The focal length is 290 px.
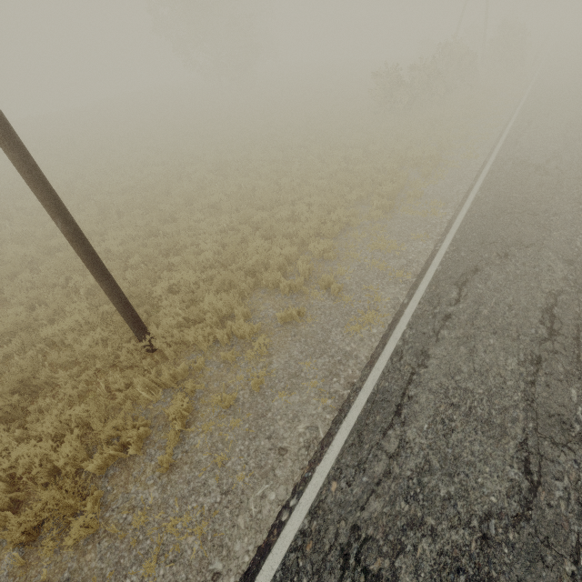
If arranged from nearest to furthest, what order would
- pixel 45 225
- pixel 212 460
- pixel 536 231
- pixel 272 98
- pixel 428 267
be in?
pixel 212 460 < pixel 428 267 < pixel 536 231 < pixel 45 225 < pixel 272 98

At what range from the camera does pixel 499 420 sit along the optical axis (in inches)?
180

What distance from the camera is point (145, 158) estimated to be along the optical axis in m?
16.7

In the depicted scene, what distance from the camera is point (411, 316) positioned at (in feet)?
21.1

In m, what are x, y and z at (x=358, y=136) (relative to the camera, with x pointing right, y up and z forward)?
(3.75, 8.54, 16.12)

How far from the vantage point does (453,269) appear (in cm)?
741

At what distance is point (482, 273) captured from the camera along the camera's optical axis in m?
7.16

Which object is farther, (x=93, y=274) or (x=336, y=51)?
(x=336, y=51)

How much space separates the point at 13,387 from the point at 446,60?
1152 inches

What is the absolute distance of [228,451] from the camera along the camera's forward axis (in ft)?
16.0

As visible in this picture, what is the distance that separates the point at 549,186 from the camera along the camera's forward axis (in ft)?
32.5

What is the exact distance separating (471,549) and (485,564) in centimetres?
16

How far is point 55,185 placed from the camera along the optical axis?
14.7m

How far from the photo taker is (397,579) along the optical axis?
11.2ft

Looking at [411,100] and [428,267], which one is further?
[411,100]

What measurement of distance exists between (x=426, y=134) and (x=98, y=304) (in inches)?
677

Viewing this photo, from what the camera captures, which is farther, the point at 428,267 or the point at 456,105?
the point at 456,105

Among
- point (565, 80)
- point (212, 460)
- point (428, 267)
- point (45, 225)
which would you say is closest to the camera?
point (212, 460)

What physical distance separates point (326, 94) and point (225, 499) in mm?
31822

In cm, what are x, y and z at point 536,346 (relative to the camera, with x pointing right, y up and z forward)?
(462, -105, 546)

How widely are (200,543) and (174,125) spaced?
2632 centimetres

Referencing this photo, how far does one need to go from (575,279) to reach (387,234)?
4555 mm

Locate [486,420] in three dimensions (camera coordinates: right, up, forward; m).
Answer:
(3.10, -2.05, 4.61)
